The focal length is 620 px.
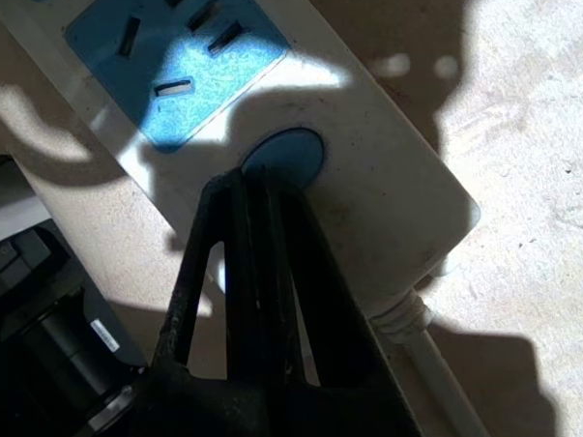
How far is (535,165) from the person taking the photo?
0.14m

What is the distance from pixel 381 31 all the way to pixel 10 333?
61.7 centimetres

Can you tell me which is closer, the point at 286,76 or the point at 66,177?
the point at 286,76

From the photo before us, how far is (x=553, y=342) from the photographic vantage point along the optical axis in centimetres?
14.8

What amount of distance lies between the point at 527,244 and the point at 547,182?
0.01m

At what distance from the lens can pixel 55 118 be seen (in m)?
0.15

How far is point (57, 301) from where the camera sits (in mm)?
647

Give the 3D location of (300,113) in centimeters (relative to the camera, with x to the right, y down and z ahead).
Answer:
(0.1, -2.2, 13.3)

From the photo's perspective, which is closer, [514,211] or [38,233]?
[514,211]

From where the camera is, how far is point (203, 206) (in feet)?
0.40

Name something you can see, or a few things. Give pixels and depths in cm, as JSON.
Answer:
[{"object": "round button", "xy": [285, 153], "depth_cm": 13.3}]

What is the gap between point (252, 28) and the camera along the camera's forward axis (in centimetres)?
13.1

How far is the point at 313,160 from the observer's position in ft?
0.44

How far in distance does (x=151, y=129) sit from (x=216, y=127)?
1.4 cm

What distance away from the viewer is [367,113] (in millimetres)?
133

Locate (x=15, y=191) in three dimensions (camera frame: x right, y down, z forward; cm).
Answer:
(-27.2, -2.7, 58.3)

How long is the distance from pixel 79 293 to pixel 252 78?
0.58 meters
